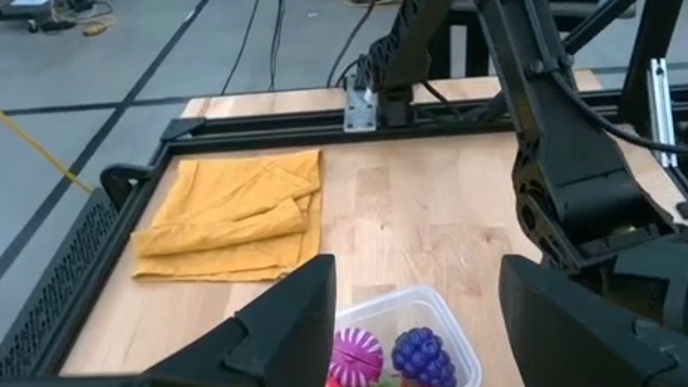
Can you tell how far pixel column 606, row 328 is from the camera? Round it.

7 centimetres

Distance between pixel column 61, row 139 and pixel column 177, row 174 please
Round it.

231 centimetres

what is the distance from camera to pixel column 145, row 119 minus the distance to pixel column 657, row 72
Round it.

206 centimetres

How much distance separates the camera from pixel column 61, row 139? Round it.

266 centimetres

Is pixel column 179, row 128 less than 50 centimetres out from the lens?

nope

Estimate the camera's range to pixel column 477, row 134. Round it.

75 centimetres

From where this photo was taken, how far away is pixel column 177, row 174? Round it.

74 centimetres

